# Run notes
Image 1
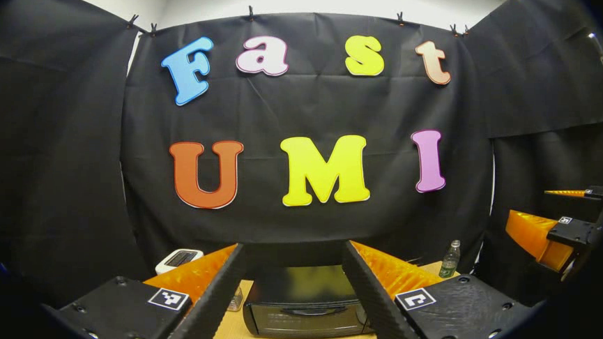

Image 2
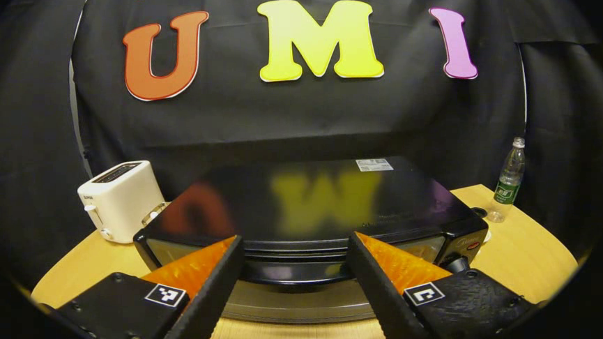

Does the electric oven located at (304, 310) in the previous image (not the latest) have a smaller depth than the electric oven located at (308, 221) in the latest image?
No
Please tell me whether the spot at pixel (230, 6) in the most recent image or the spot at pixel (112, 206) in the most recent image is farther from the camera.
The spot at pixel (230, 6) in the most recent image
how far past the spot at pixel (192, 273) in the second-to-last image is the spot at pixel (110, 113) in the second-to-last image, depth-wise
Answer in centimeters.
48.7 cm
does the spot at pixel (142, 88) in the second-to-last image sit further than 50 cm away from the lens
Yes
